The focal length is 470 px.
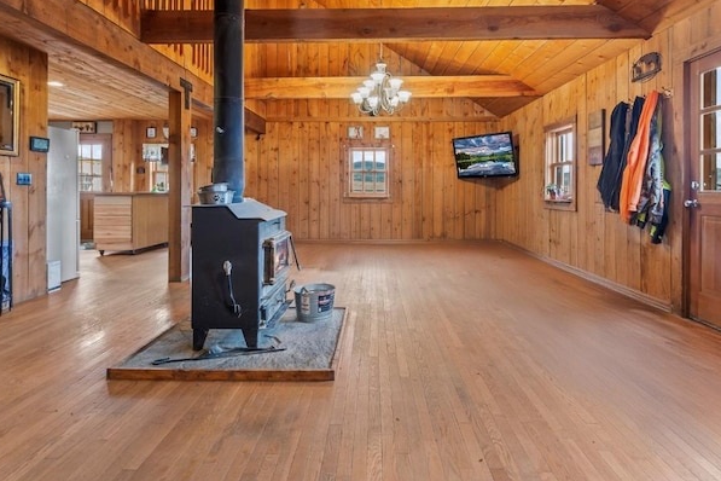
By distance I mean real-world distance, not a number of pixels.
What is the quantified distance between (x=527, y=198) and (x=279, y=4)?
573 centimetres

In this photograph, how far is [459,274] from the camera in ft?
18.9

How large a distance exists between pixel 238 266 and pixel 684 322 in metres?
3.43

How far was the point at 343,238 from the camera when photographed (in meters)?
9.55

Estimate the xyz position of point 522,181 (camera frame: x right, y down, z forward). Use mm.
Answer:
(2796, -1013, 8097)

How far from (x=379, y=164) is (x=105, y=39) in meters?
6.20

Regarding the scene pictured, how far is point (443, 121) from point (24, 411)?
8462 mm

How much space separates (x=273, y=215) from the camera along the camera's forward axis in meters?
3.12

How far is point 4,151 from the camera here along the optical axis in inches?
154

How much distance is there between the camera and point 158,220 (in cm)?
817

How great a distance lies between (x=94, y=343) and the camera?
3102 mm

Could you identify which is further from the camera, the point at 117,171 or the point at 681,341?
the point at 117,171

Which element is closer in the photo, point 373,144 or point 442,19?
point 442,19

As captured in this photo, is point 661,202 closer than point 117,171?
Yes

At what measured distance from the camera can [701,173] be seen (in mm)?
3727

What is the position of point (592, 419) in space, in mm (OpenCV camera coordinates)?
(1030, 797, 2093)

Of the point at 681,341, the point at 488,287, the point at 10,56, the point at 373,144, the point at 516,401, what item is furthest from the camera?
the point at 373,144

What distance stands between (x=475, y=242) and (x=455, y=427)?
24.9 ft

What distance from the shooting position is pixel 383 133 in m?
9.43

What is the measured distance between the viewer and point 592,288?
16.5 ft

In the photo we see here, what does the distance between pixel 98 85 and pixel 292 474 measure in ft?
20.6

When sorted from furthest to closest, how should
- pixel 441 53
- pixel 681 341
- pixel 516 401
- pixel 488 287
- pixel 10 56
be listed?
1. pixel 441 53
2. pixel 488 287
3. pixel 10 56
4. pixel 681 341
5. pixel 516 401

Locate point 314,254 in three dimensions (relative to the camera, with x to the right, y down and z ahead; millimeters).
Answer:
(-757, 228, 7663)
